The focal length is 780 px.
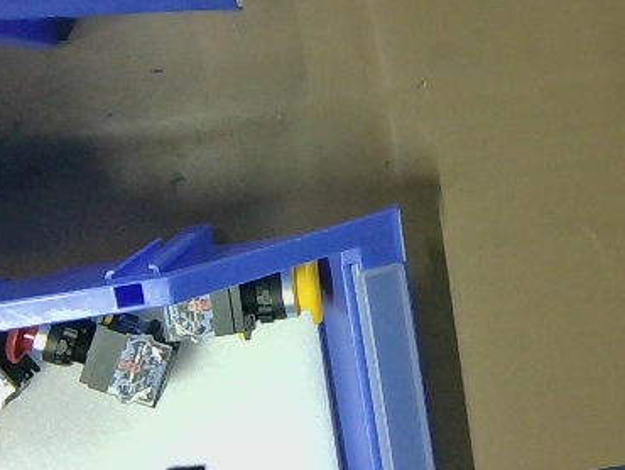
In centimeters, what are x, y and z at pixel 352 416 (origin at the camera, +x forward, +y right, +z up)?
(40.7, 2.1, -9.3)

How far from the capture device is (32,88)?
0.432 m

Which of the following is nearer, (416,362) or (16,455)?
(416,362)

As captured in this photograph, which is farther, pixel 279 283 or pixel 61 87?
pixel 61 87

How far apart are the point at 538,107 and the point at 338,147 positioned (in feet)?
0.368

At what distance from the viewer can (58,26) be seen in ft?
1.382

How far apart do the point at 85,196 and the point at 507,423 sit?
0.271m

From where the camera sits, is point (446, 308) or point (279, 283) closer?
point (279, 283)

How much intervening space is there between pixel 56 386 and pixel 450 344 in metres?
0.215

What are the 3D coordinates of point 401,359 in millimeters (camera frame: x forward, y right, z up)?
(388, 44, -62)

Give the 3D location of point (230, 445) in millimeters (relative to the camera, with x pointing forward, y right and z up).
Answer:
(438, -44, -114)

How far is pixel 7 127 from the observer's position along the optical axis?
437 mm

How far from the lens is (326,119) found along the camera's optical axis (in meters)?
0.426

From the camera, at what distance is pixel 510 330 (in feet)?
1.449

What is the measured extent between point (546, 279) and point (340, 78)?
16.2cm

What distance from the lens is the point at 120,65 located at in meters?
0.427

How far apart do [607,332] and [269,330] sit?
193 millimetres

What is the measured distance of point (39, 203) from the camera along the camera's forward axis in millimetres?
443

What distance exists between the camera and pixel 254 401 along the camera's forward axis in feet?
1.420

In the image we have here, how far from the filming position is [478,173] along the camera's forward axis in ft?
1.399

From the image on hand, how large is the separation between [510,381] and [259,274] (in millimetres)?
190
